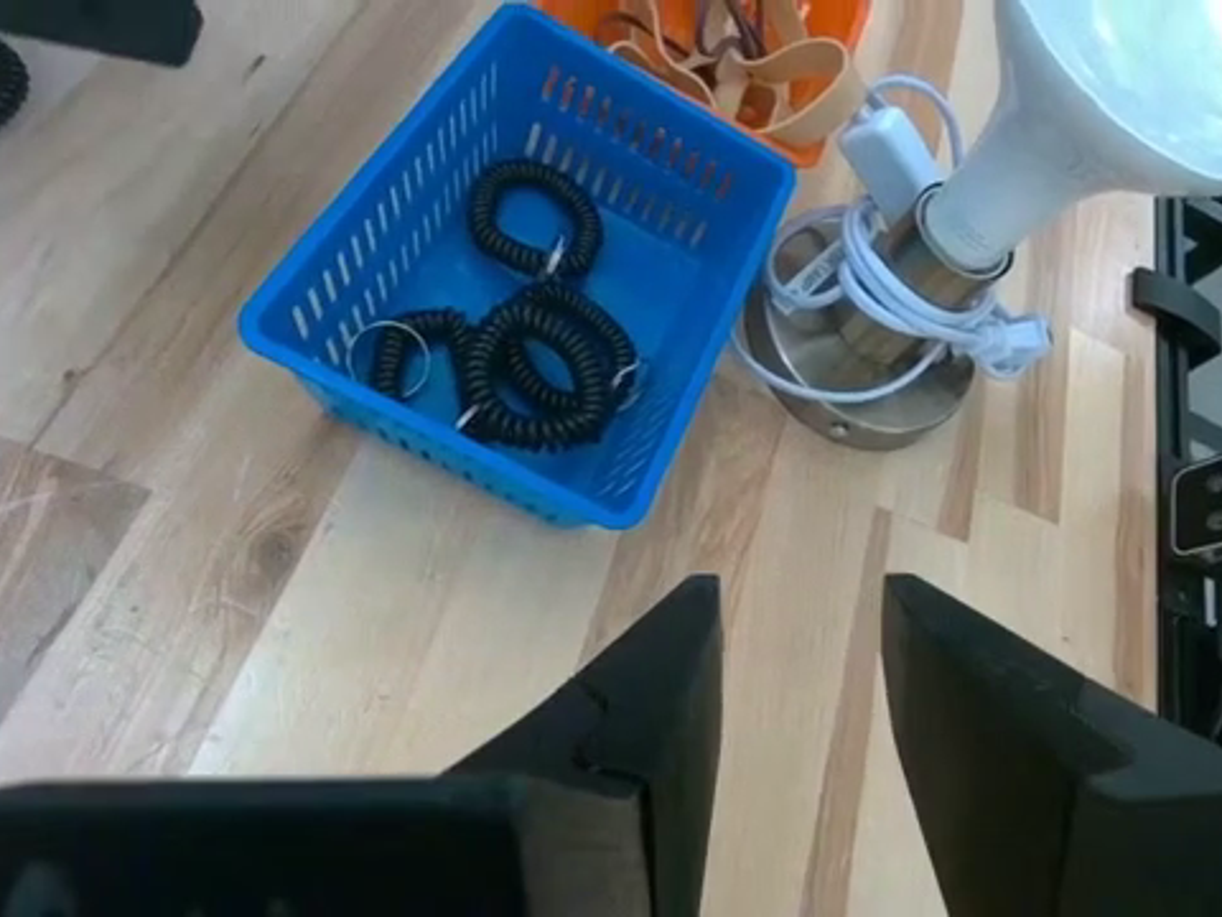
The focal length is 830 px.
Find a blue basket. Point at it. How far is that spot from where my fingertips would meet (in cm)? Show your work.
Where the fingertips would meet: pixel (812, 611), depth ≈ 11.0 cm
Blue basket: pixel (535, 98), depth ≈ 29.3 cm
Forward = object depth - fingertip depth = 29.3 - 11.0 = 18.3 cm
Right of the fingertips ≈ -8.1 cm
Down from the fingertips ≈ -15.0 cm
Total distance = sqrt(forward^2 + right^2 + down^2) = sqrt(18.3^2 + (-8.1)^2 + (-15.0)^2) = 25.0 cm
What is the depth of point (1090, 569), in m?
0.35
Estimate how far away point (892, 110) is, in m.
0.29
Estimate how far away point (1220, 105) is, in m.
0.20
